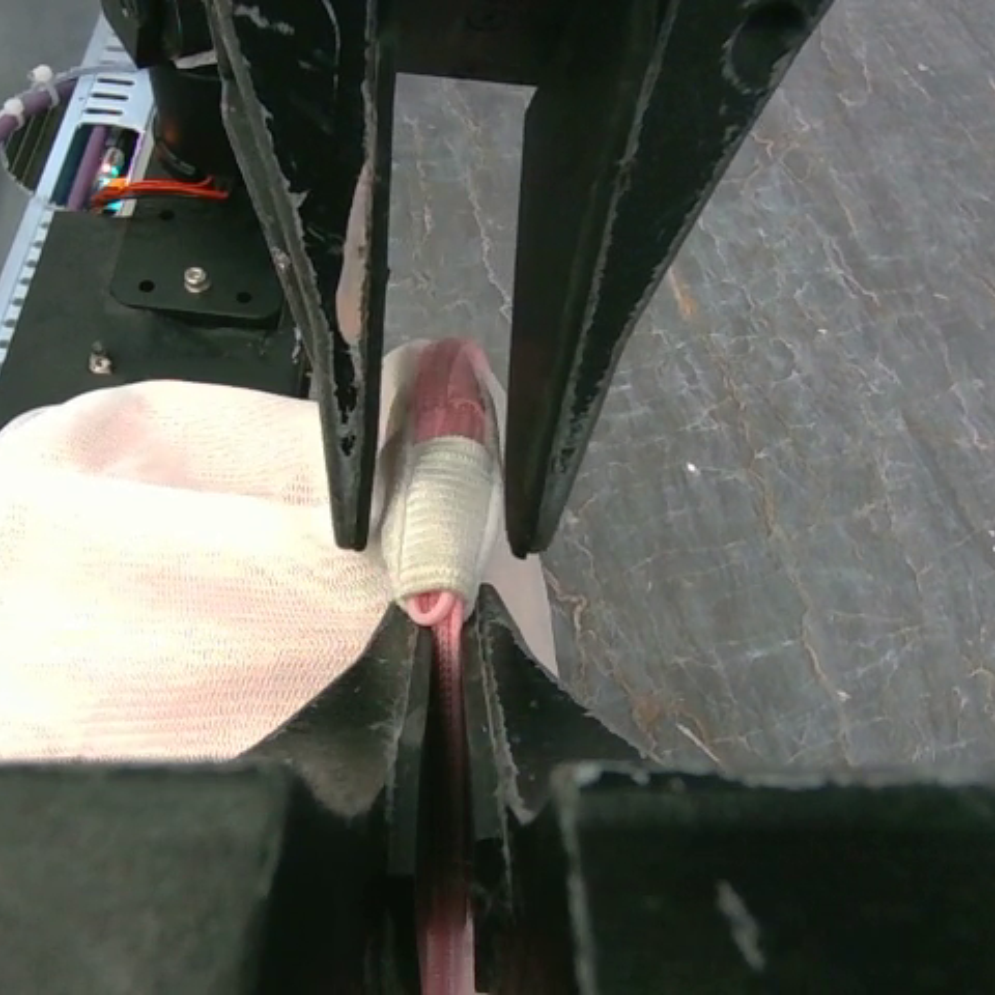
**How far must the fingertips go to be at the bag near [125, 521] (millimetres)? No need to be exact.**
I'd put it at 68 mm.

